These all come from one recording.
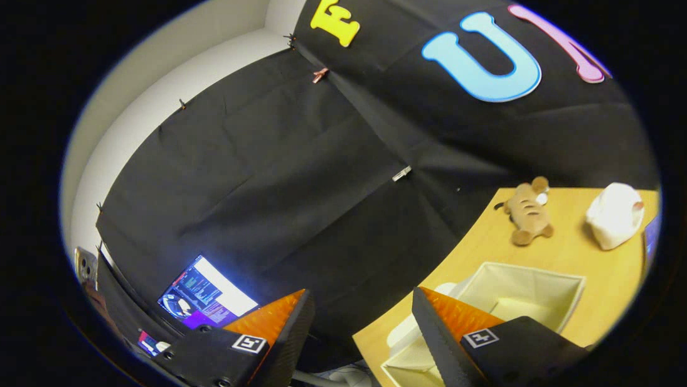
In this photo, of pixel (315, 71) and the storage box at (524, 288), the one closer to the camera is the storage box at (524, 288).
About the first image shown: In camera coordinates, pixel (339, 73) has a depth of 96.1 centimeters.
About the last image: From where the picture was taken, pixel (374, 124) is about 101.2 centimeters away.
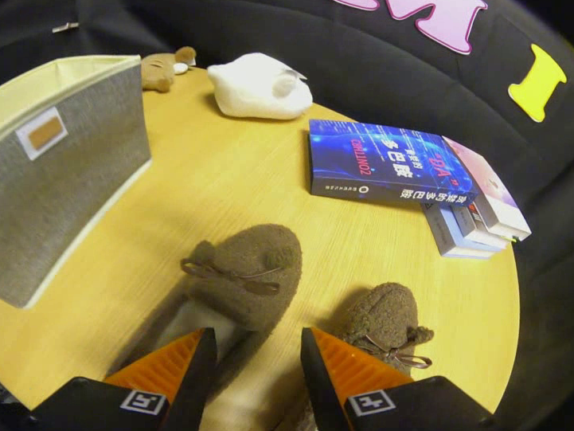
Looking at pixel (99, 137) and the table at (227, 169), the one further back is the table at (227, 169).
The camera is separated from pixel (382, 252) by 32.3 centimeters.
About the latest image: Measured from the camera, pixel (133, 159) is 27.0 centimeters away.
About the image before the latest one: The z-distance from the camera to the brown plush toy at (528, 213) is 36.8 centimeters.
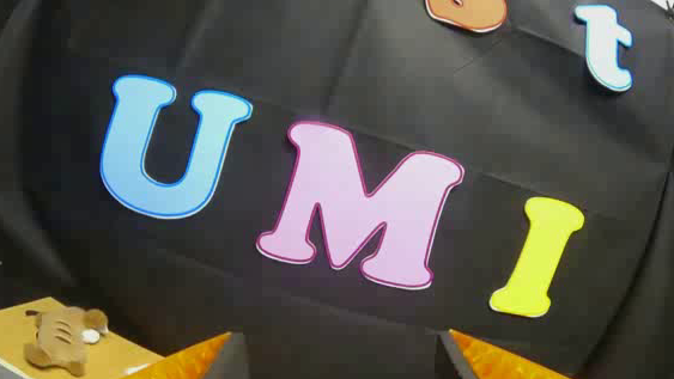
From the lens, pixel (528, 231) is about 75.8 centimeters away.
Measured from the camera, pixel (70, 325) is 61.0 centimeters away.
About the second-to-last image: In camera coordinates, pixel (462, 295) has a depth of 31.2 centimeters.
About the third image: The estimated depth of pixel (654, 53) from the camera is 73.4 centimeters.
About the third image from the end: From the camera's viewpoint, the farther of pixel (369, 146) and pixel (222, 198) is pixel (369, 146).
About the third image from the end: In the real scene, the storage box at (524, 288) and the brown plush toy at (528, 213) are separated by 27.4 centimeters, point to point.
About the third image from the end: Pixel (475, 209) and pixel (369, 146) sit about 64.0 centimeters from each other.
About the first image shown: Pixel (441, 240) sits 95.1 centimeters from the camera.
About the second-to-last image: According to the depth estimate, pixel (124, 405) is 4.8 centimeters from the camera.
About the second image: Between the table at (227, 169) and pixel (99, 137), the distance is 18.5 centimeters.
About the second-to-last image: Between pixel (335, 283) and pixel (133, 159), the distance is 29.0 centimeters.
